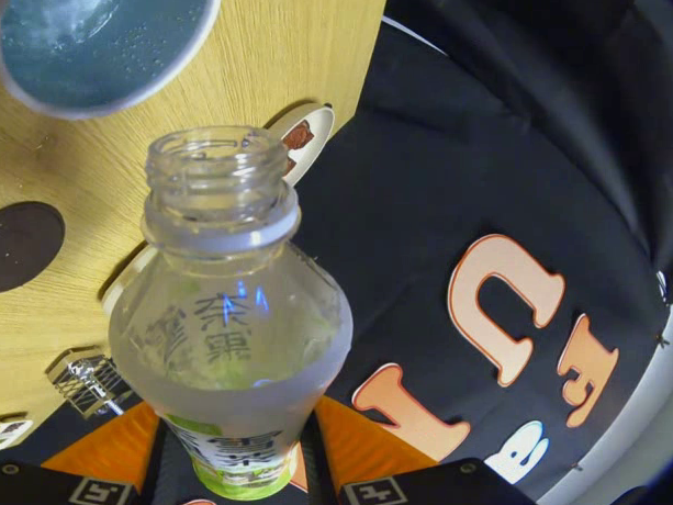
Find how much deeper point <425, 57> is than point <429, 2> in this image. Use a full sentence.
The difference in camera distance, point <425, 57> minus point <429, 2>, is 218 millimetres.
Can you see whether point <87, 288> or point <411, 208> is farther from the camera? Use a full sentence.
Between point <87, 288> and point <411, 208>, the more distant from the lens is point <411, 208>.
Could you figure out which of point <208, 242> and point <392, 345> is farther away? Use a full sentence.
Of point <208, 242> and point <392, 345>, the one sitting further away is point <392, 345>.
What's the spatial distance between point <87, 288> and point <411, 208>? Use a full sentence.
The real-world distance between point <87, 288> and point <411, 208> is approximately 643 millimetres.
